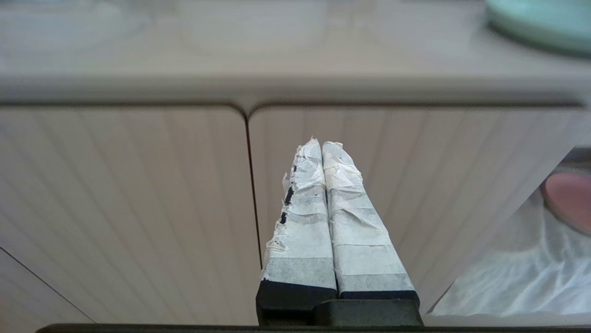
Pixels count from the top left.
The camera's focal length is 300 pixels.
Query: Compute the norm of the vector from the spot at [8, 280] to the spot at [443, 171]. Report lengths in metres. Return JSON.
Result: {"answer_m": 0.686}
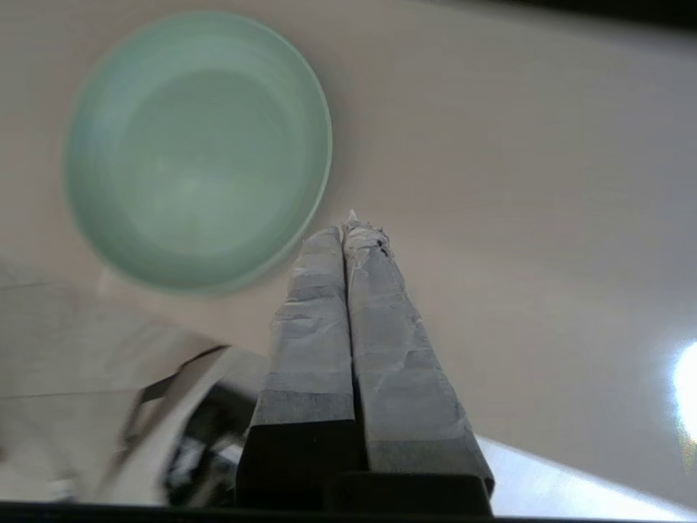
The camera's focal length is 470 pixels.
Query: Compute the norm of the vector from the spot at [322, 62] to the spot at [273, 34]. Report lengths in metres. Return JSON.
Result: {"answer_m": 0.040}
